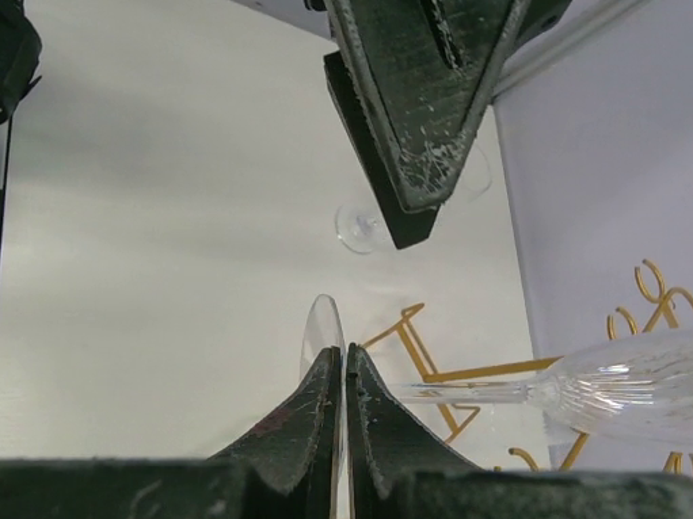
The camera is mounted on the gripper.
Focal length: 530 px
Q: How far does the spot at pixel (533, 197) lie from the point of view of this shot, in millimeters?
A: ~889mm
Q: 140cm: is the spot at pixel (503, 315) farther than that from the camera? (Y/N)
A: N
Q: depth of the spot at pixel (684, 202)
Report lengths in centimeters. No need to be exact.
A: ~69cm
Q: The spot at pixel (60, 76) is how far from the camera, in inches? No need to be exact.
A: ~21in
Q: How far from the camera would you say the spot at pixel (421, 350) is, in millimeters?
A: ~682mm
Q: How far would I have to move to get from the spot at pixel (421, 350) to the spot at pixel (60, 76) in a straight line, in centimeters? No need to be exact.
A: ~50cm
